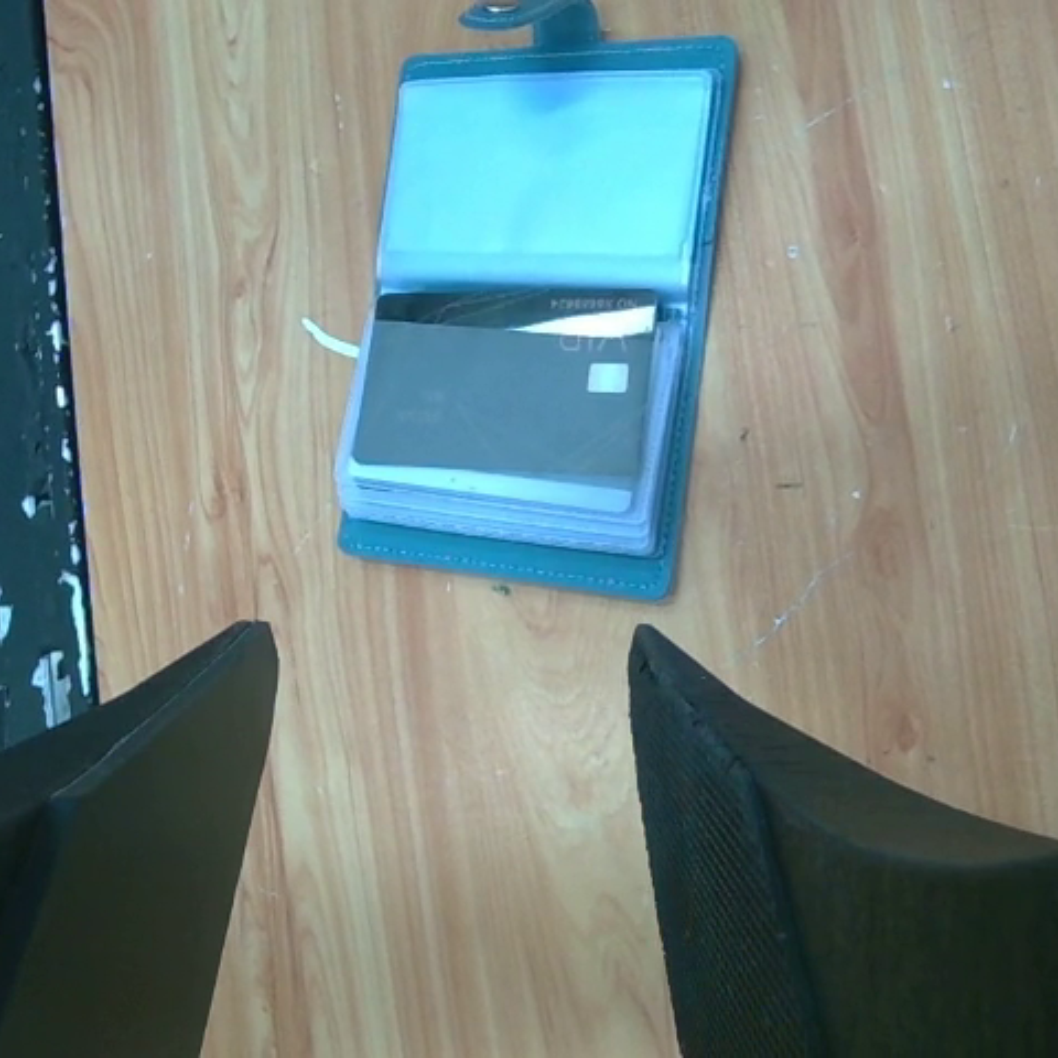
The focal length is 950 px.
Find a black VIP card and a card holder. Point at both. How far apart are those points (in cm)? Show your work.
Black VIP card: at (503, 369), depth ≈ 27.3 cm
Card holder: at (560, 133), depth ≈ 27.3 cm
Difference across the image ≈ 7.0 cm
Depth difference = 27.3 − 27.3 = 0.0 cm
Straight-line distance = √(difference across the image² + depth difference²) = √(7.0² + 0.0²) = 7.0 cm
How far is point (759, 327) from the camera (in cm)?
26.4
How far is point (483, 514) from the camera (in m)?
0.270
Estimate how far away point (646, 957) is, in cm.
26.8
